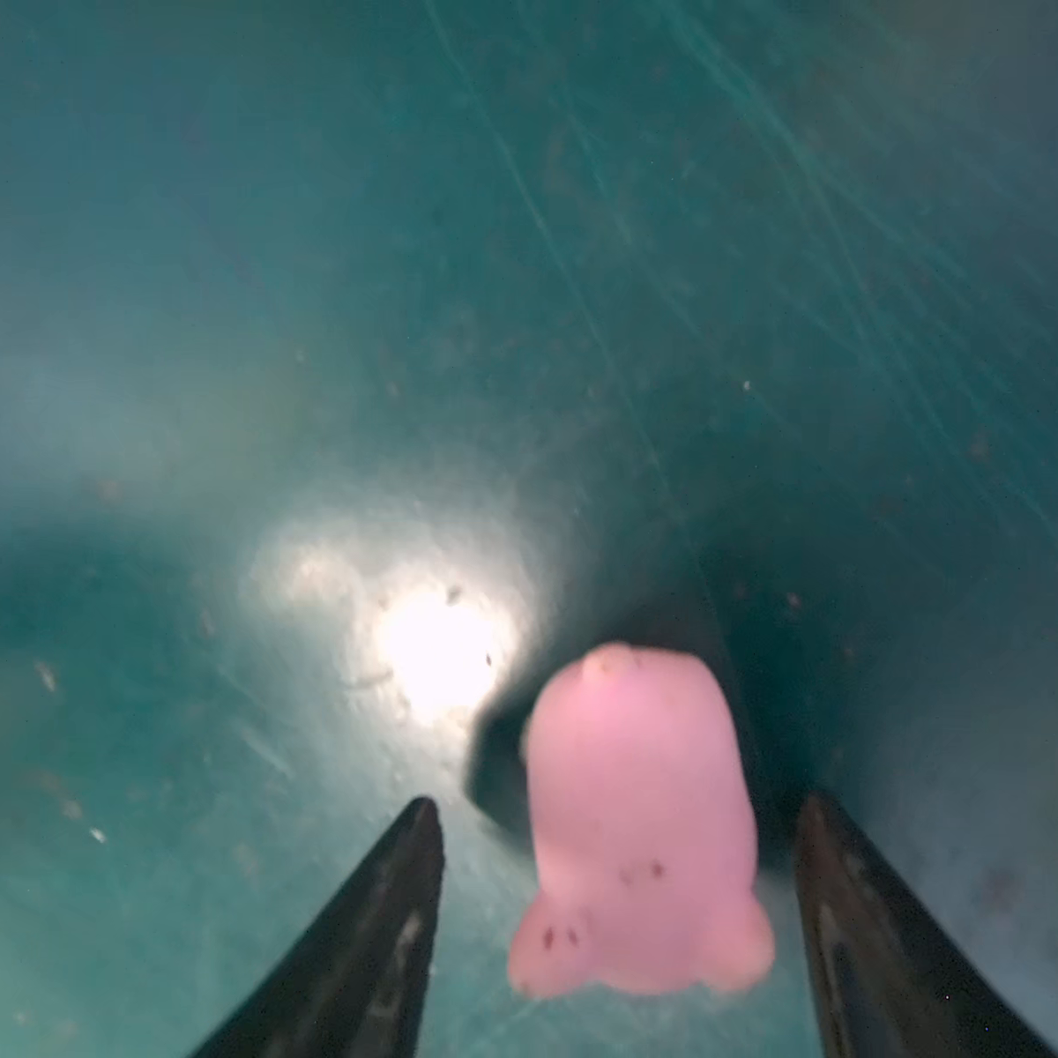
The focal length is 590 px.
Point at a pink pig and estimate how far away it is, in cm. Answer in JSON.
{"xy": [647, 920], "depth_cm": 7.9}
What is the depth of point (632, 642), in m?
0.096
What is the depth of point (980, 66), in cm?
7.9
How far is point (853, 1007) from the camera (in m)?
0.078
